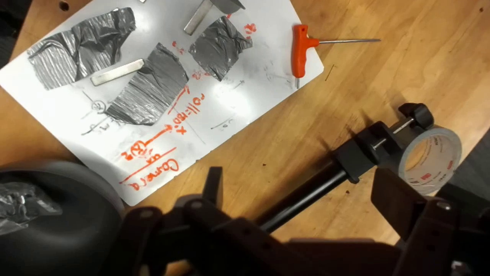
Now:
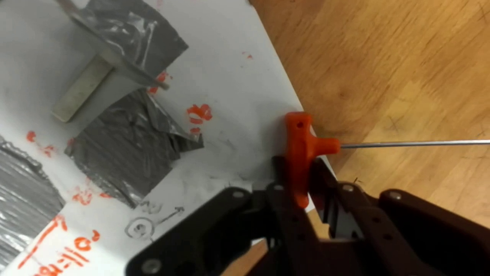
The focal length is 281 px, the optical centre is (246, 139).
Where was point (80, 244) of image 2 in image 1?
[195, 101]
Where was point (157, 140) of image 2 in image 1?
[231, 43]
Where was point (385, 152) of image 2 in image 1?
[348, 48]
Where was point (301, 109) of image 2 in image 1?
[301, 23]
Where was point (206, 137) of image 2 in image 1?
[253, 41]
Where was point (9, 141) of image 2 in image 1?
[165, 47]
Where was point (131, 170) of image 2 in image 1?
[218, 60]
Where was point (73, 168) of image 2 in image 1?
[192, 59]
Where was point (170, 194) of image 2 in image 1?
[237, 73]
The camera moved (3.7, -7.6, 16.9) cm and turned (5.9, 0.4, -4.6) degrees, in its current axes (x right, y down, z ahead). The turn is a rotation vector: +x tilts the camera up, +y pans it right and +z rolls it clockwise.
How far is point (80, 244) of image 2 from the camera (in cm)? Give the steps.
Same point in image 1: (195, 101)
Lens distortion: small
With the camera's turn undone = (195, 101) rotated by (-5.9, -0.4, 4.6) degrees = (195, 126)
Parallax in y = 126 − 244 = -118 px
Pixels from centre = 126 − 139 = -13 px
Depth = (focal length × move down − pixels from centre × move ahead) / parallax = (281 × (-7.6) − (-13) × 16.9) / (-118) = (-2135.6 − (-219.7)) / (-118) = -1915.9 / (-118) = 16.2 cm
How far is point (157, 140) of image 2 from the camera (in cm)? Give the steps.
Same point in image 1: (231, 43)
Lens distortion: small
With the camera's turn undone = (231, 43) rotated by (-5.9, -0.4, 4.6) degrees = (236, 73)
Parallax in x = 236 − 157 = 79 px
Pixels from centre = 236 − 246 = -10 px
Depth = (focal length × move right − pixels from centre × move ahead) / parallax = (281 × 3.7 − (-10) × 16.9) / 79 = (1039.7 − (-169)) / 79 = 1208.7 / 79 = 15.3 cm
